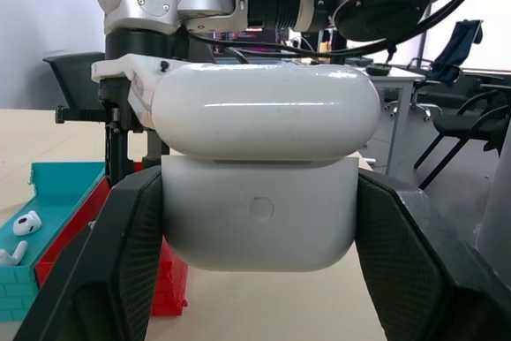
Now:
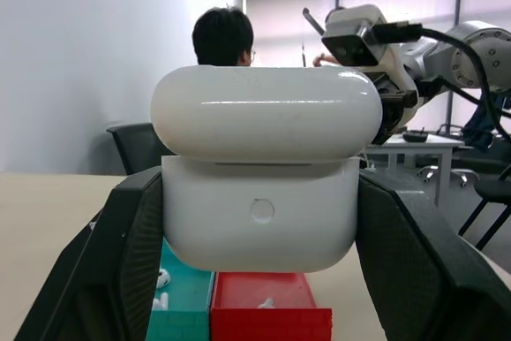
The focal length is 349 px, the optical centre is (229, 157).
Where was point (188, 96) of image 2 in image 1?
moved
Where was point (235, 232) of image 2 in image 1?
moved
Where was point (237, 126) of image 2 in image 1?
moved
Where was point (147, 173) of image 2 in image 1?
on the gripper
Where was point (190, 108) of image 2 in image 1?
moved
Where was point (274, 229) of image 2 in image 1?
moved
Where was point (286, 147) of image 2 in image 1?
moved
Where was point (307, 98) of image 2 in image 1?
moved
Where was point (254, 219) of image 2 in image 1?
moved
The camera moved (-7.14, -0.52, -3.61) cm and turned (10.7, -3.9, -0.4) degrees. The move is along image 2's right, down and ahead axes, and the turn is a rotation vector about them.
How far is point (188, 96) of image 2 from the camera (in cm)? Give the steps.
Same point in image 1: it moved, so can't triangulate
Estimated depth: about 7.9 cm
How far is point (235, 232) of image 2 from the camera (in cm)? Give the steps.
Same point in image 1: it moved, so can't triangulate
Estimated depth: about 8.7 cm
